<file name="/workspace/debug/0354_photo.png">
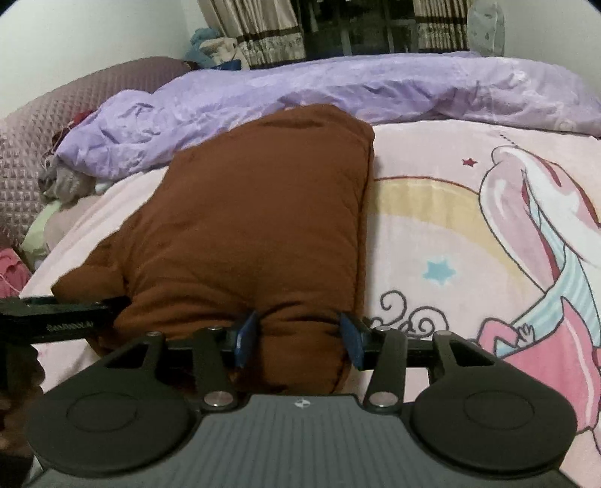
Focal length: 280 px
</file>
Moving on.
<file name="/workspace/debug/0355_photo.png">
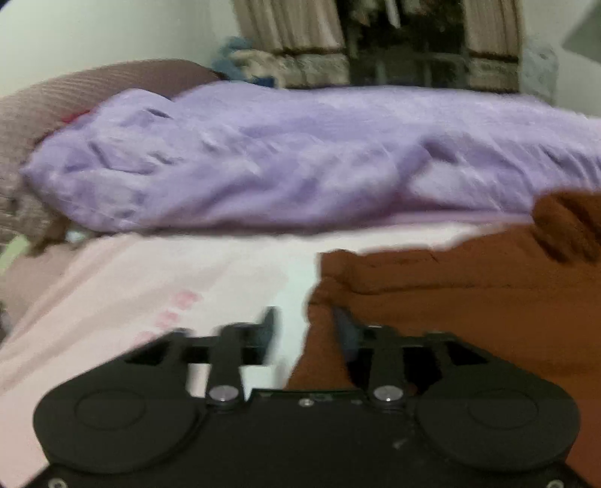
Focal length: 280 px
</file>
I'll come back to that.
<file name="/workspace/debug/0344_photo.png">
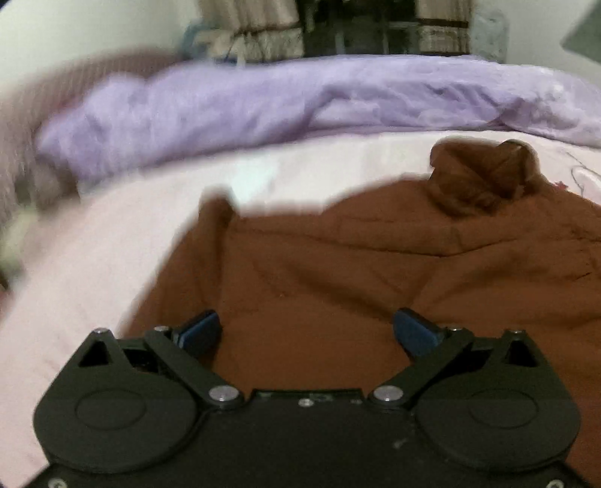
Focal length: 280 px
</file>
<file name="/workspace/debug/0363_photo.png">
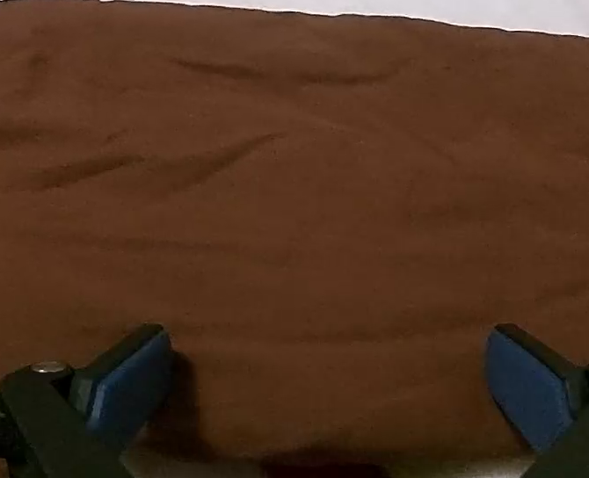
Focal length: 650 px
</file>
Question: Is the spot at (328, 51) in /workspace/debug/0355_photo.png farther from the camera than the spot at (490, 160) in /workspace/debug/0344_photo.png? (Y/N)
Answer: Y

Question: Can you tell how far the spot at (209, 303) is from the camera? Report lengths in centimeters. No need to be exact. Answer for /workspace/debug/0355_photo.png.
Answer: Roughly 21 centimetres

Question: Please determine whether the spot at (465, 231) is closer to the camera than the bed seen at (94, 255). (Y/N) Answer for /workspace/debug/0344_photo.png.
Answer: Y

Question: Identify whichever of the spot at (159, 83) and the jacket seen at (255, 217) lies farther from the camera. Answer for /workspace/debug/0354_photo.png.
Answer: The spot at (159, 83)

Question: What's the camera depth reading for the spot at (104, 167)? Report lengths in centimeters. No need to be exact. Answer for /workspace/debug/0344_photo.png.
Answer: Roughly 50 centimetres

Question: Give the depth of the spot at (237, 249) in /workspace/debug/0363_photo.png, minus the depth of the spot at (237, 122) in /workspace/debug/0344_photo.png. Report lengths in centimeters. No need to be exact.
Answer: -27 centimetres

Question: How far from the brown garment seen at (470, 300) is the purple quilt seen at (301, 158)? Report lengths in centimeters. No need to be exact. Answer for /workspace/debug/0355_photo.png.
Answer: Roughly 25 centimetres

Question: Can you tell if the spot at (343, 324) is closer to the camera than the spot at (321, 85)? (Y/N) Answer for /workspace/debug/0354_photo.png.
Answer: Y

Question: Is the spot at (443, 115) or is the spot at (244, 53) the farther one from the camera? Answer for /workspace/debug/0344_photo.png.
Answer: The spot at (244, 53)

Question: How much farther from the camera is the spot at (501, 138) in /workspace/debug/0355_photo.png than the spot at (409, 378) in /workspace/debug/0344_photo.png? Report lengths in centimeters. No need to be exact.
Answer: 22 centimetres

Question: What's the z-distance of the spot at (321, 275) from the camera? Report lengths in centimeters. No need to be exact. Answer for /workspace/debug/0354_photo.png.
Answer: Roughly 15 centimetres

